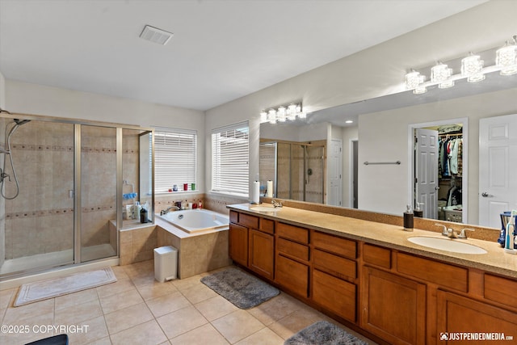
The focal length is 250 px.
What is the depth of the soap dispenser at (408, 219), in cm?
206.4
